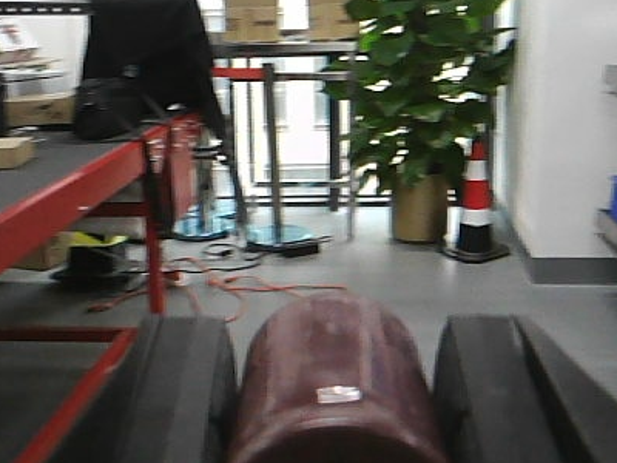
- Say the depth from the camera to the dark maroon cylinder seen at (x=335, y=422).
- 0.1m
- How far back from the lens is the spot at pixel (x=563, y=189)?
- 2.8m
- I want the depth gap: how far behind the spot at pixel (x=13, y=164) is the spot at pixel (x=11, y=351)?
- 0.6m
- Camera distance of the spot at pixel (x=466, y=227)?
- 3.1m
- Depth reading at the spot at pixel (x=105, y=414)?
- 0.1m
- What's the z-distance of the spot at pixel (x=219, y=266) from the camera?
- 3.2m
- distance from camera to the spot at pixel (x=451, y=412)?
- 0.1m
